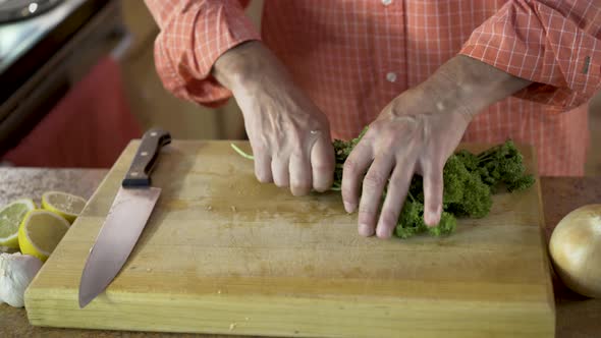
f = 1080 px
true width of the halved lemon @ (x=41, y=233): 0.05 meters
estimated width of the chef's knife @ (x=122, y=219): 0.05 meters
